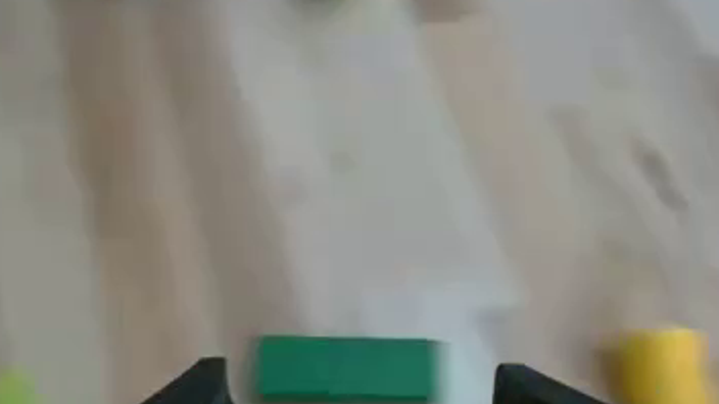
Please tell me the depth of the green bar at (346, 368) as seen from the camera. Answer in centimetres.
It's roughly 25.7 centimetres from the lens.
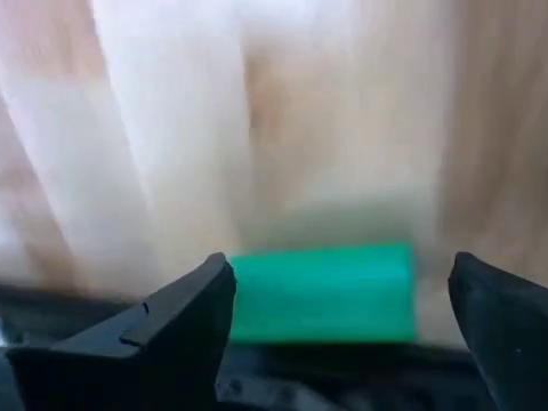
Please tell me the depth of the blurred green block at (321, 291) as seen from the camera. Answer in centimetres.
It's roughly 10.8 centimetres from the lens.
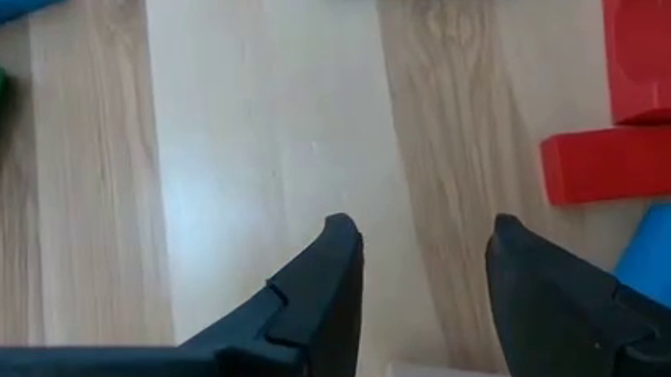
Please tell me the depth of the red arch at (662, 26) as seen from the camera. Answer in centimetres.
It's roughly 19.4 centimetres from the lens.
